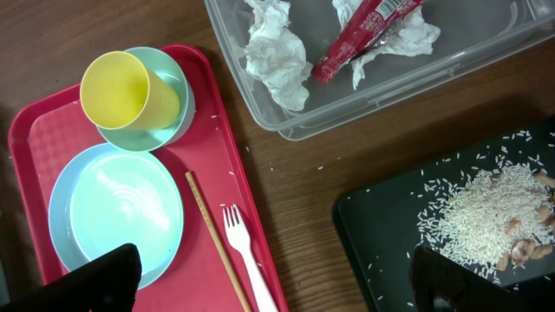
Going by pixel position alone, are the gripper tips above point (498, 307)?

yes

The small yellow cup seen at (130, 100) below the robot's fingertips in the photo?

no

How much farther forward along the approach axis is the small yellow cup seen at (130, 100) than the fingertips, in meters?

0.237

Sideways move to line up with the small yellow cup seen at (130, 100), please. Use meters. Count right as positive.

-0.163

